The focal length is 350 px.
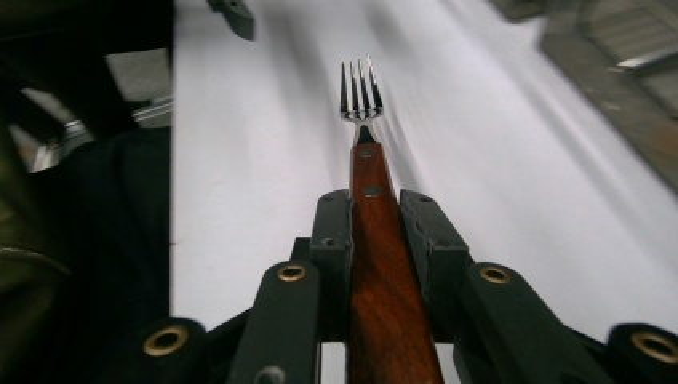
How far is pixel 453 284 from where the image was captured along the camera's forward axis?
2.93 inches

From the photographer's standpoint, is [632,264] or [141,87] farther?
[141,87]

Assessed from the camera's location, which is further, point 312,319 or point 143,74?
point 143,74

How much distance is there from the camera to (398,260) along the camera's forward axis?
8.2cm

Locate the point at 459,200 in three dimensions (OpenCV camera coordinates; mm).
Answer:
(66, 4, 188)

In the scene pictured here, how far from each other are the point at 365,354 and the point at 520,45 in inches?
9.92

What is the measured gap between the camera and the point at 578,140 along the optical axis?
0.194 metres

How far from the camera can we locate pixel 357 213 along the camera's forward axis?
9.8cm

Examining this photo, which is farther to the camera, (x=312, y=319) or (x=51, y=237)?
(x=51, y=237)

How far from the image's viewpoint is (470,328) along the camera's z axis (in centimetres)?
7.1

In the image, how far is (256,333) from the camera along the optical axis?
5.4cm

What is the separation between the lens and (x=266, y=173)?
0.221m

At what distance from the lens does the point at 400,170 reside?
0.205 meters

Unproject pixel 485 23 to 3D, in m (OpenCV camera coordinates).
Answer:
(0.110, -0.127, 0.258)

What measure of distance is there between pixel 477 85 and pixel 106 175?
0.315m

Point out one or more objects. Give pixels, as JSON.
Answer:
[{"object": "fork", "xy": [363, 120]}]

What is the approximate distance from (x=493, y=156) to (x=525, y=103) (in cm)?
4.6

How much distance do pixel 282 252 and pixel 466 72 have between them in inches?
6.71
